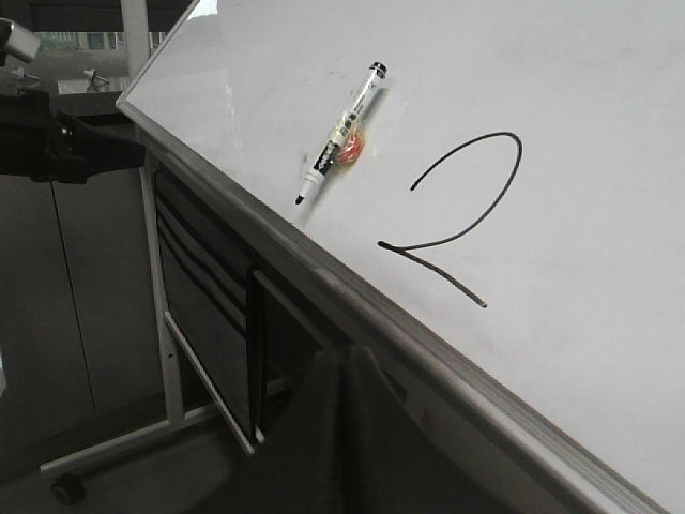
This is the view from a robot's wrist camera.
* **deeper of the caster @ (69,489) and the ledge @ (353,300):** The caster.
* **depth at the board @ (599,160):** 0.300 m.
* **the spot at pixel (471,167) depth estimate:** 0.354 m.
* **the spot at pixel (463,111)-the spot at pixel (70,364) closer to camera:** The spot at pixel (463,111).
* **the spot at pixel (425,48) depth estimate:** 0.444 m.
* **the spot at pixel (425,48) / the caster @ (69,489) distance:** 1.206 m.
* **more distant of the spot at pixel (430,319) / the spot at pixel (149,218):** The spot at pixel (149,218).
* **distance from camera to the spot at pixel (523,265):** 0.298 m.
